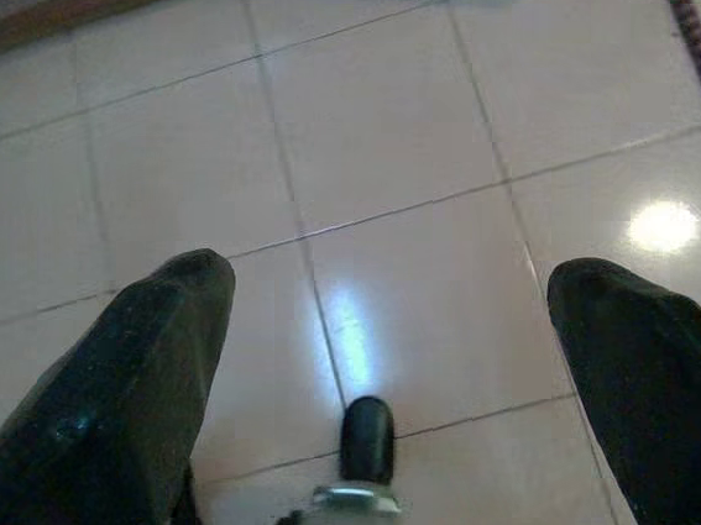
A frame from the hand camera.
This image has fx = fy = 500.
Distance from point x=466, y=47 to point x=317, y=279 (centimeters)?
40.9 centimeters
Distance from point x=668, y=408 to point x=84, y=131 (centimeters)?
90.9 centimeters
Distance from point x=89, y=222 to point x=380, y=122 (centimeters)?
47.3 centimeters
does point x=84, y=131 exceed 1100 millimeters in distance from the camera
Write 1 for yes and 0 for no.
0
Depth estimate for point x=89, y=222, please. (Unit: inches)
30.2 inches
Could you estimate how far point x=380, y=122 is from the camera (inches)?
28.5 inches
